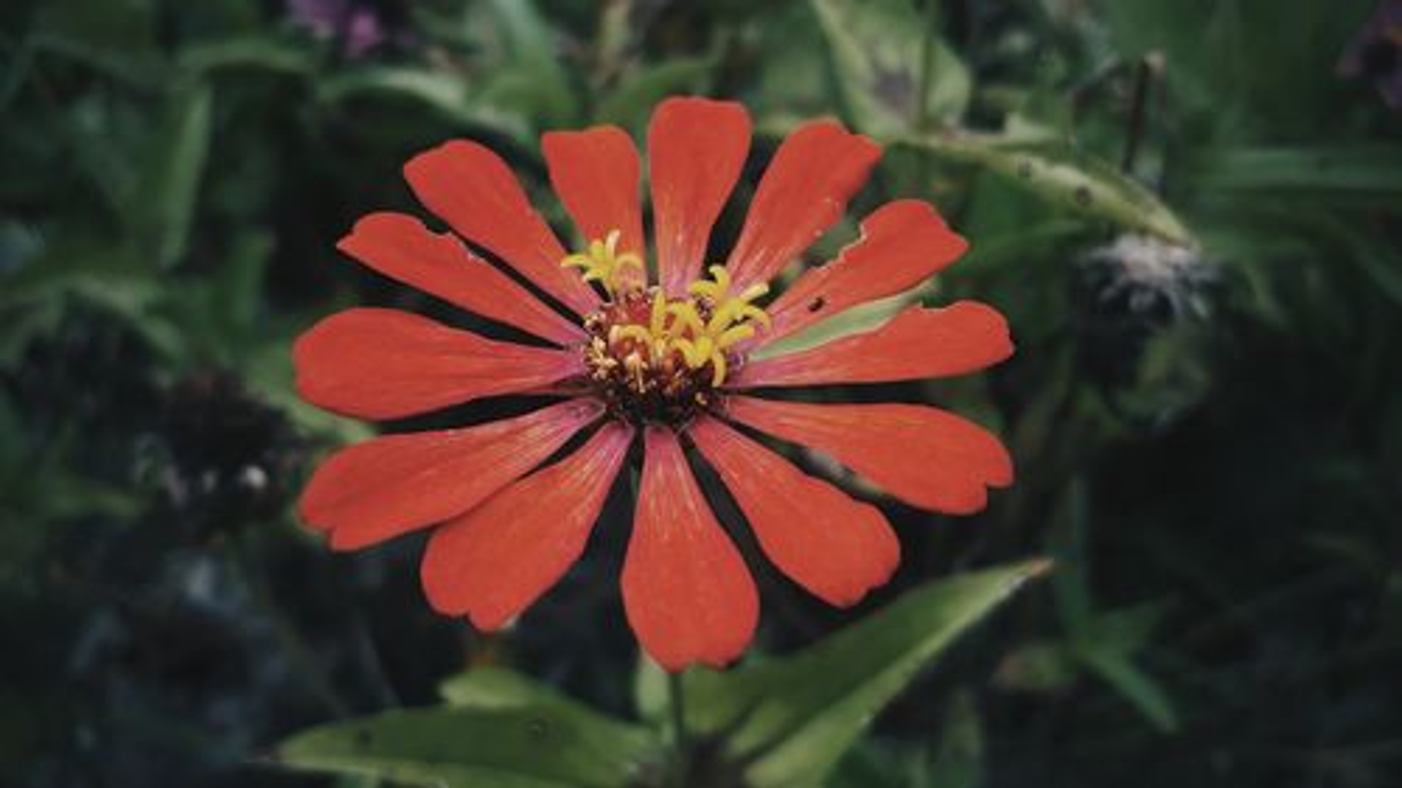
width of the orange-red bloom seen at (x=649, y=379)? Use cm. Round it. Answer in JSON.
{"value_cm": 6}
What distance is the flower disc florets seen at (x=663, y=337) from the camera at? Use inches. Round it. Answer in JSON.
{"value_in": 8}
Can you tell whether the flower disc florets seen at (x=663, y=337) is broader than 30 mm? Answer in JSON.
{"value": false}
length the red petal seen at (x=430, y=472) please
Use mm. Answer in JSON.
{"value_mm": 26}
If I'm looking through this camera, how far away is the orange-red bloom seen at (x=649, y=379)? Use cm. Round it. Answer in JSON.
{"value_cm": 21}
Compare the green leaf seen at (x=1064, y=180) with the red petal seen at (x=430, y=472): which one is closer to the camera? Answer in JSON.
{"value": "red petal"}
